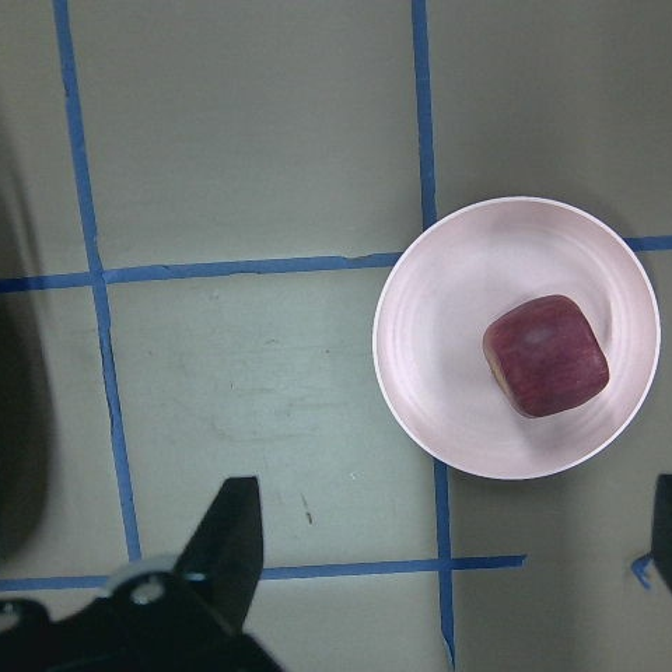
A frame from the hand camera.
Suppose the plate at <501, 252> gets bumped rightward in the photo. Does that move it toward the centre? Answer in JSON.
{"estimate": "no"}
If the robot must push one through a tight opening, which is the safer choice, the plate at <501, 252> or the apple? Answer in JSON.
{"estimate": "the apple"}
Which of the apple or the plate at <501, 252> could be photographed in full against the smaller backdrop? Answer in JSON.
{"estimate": "the apple"}
